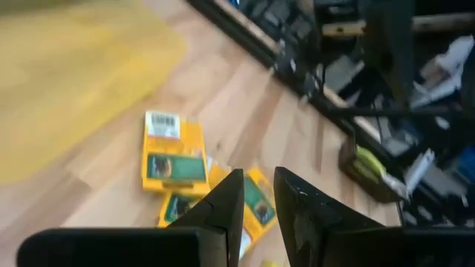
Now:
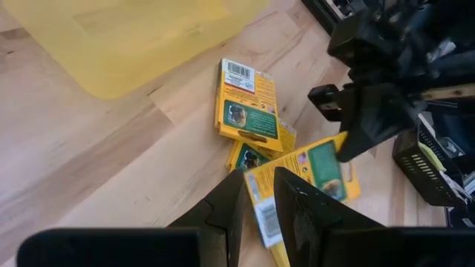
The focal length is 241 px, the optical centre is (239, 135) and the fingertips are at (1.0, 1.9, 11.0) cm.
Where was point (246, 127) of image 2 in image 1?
[172, 176]
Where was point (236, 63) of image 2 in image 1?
[160, 113]
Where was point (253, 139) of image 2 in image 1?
[179, 187]
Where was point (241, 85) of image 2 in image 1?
[166, 135]
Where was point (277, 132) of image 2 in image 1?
[206, 174]
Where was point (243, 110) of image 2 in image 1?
[168, 160]
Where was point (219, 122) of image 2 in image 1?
[142, 177]
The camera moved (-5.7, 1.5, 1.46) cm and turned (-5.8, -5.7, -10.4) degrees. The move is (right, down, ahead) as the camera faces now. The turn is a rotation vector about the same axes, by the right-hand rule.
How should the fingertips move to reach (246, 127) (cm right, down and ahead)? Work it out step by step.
In image 1: (172, 176)
Lens distortion: small
With the camera's turn undone = (172, 176) rotated by (5.8, 5.7, 10.4) degrees = (194, 141)
Disparity in x = 194 - 246 = -52 px
Pixels from centre = 194 - 239 = -45 px
Depth = (focal length * move right - pixels from centre * move ahead) / disparity = (241 * (-5.7) - (-45) * 1.46) / (-52) = (-1373.7 - (-65.7)) / (-52) = -1308 / (-52) = 25.2 cm
Right of the camera = (x - centre x) * depth / focal length = (246 - 239) * 25.2 / 241 = 0.7 cm
Down from the camera = (y - centre y) * depth / focal length = (127 - 135) * 25.2 / 241 = -0.8 cm
From the fingertips = (right, down, depth) - fingertips = (0.7, -0.8, 25.2) - (1.0, 1.9, 11.0) = (-0.3, -2.7, 14.2) cm
If I closed now, would that point be between the fingertips? no
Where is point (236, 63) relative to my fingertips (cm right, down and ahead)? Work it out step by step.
In image 1: (160, 113)
Lens distortion: small
With the camera's turn undone = (160, 113) rotated by (5.8, 5.7, 10.4) degrees = (192, 77)
Disparity in x = 192 - 236 = -44 px
Pixels from centre = 192 - 239 = -47 px
Depth = (focal length * move right - pixels from centre * move ahead) / disparity = (241 * (-5.7) - (-47) * 1.46) / (-44) = (-1373.7 - (-68.62)) / (-44) = -1305.08 / (-44) = 29.7 cm
Right of the camera = (x - centre x) * depth / focal length = (236 - 239) * 29.7 / 241 = -0.4 cm
Down from the camera = (y - centre y) * depth / focal length = (63 - 135) * 29.7 / 241 = -8.9 cm
From the fingertips = (right, down, depth) - fingertips = (-0.4, -8.9, 29.7) - (1.0, 1.9, 11.0) = (-1.4, -10.8, 18.7) cm
If I closed now, would that point be between the fingertips? no
